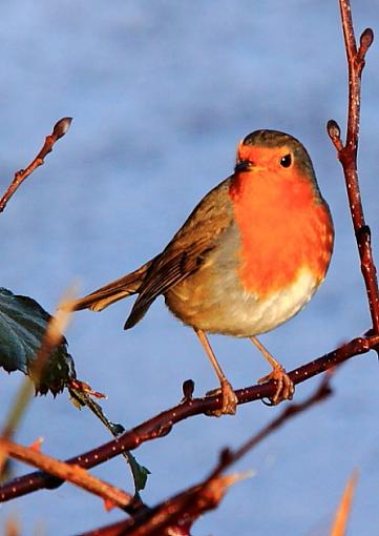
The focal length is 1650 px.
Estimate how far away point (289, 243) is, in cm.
68.9
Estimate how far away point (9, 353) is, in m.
0.501
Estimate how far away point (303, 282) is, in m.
0.688
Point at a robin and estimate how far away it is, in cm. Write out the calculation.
Pixel: (240, 254)
Opposite edges: (188, 324), (310, 160)
Span in the image = √((310 − 188)² + (324 − 160)²) = 204 px
True span ≈ 8.7 cm
Distance from the camera = focal length × true span / span in the image = 1650 × 8.7 / 204 = 70.4 cm
